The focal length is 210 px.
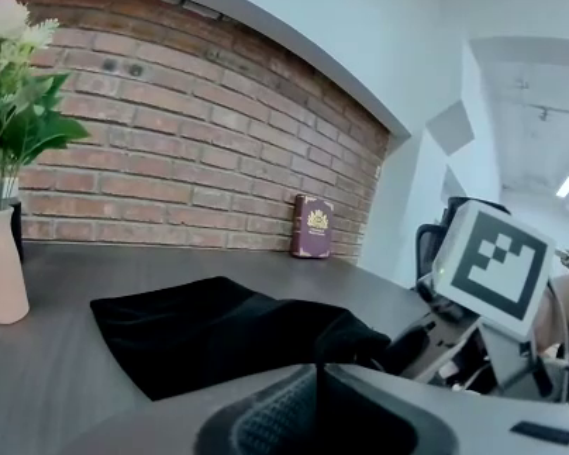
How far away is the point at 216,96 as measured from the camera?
570 millimetres

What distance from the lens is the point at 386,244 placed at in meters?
0.970

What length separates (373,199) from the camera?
3.442 feet

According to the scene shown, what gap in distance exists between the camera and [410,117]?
2.811ft

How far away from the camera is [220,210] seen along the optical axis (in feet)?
2.123

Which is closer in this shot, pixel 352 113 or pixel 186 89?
pixel 186 89

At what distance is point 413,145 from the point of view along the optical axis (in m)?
0.899

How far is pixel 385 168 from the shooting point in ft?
3.330

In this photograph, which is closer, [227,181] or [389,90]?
[227,181]

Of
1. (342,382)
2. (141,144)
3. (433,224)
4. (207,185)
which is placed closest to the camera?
(342,382)

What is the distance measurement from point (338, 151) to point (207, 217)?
1.902ft

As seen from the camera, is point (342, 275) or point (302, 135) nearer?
point (342, 275)

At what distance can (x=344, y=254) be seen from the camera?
101.0cm

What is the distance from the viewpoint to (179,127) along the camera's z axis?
1.770 ft

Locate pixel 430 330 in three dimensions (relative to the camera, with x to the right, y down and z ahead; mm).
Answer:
(119, 83, 136)

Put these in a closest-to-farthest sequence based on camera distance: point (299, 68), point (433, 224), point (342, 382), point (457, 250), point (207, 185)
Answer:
1. point (342, 382)
2. point (457, 250)
3. point (207, 185)
4. point (299, 68)
5. point (433, 224)

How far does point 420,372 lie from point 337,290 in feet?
1.320

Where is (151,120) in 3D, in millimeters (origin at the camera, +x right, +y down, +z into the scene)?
(-346, -281, 497)

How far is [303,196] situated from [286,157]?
15.0 cm

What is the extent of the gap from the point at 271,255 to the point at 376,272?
610mm

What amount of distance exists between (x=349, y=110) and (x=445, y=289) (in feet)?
3.080

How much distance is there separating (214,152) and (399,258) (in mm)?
915

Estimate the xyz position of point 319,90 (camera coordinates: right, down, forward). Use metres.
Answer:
(0.116, -0.521, 0.741)
